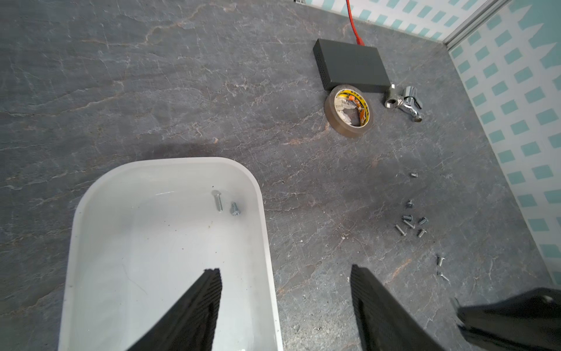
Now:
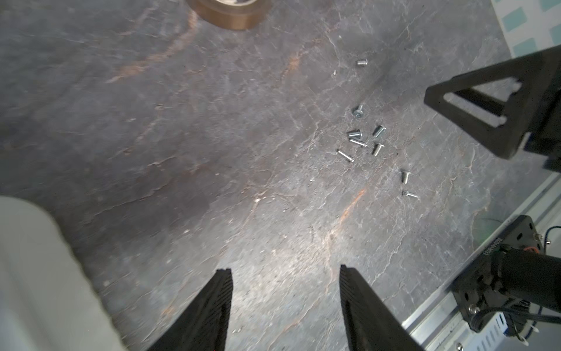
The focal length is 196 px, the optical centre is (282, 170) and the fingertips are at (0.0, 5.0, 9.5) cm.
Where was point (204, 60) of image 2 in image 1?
[328, 147]
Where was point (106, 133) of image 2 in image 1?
[276, 169]
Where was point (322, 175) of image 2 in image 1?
[384, 237]
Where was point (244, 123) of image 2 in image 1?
[343, 188]
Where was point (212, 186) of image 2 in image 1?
[320, 218]
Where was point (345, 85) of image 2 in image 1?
[402, 185]
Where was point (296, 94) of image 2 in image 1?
[373, 180]
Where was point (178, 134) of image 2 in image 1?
[309, 181]
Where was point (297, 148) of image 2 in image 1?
[370, 213]
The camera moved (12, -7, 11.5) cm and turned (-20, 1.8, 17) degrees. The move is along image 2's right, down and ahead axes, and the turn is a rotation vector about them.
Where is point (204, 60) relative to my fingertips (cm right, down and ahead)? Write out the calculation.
Match in image 1: (328, 147)
Lens distortion: small
Without the rotation = (328, 147) rotated by (20, -1.8, -17) degrees = (306, 59)
Shift in x = 306 - 204 = 102 px
Pixels from centre = 306 - 282 = 24 px
Depth = (focal length * move right - pixels from centre * move ahead) / shift = (196 * 12 - 24 * 11.5) / 102 = (2352 - 276) / 102 = 2076 / 102 = 20.4 cm
Right of the camera: about -8.1 cm
Down from the camera: about -10.8 cm
From the fingertips = (right, down, depth) - fingertips = (-8.1, -10.8, 20.4) - (0.0, 5.0, 9.5) = (-8.1, -15.8, 10.9) cm
Is that point where the fingertips would close? no
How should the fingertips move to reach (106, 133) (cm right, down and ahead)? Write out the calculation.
Match in image 1: (276, 169)
Lens distortion: small
Without the rotation = (276, 169) rotated by (20, -1.8, -17) degrees = (259, 102)
Shift in x = 259 - 106 = 153 px
Pixels from centre = 259 - 282 = -23 px
Depth = (focal length * move right - pixels from centre * move ahead) / shift = (196 * 12 - (-23) * 11.5) / 153 = (2352 - (-264.5)) / 153 = 2616.5 / 153 = 17.1 cm
Right of the camera: about -15.5 cm
Down from the camera: about -3.0 cm
From the fingertips = (right, down, depth) - fingertips = (-15.5, -3.0, 17.1) - (0.0, 5.0, 9.5) = (-15.5, -8.0, 7.6) cm
Is that point where the fingertips would close? no
